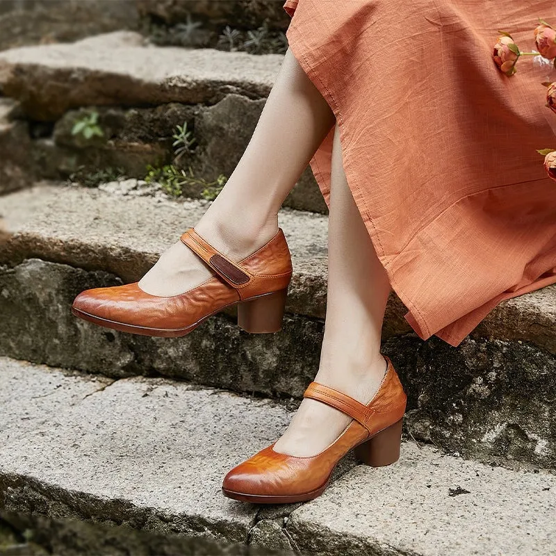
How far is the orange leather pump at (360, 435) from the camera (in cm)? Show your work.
Opposite edges: (223, 481), (406, 398)
Actual size ≈ 20.8 cm
Apparent size = √((406 − 223)² + (481 − 398)²) = 201 px
Focal length ≈ 1550 px
Distance from the camera = focal length × actual size ÷ apparent size = 1550 × 20.8 ÷ 201 = 160.4 cm
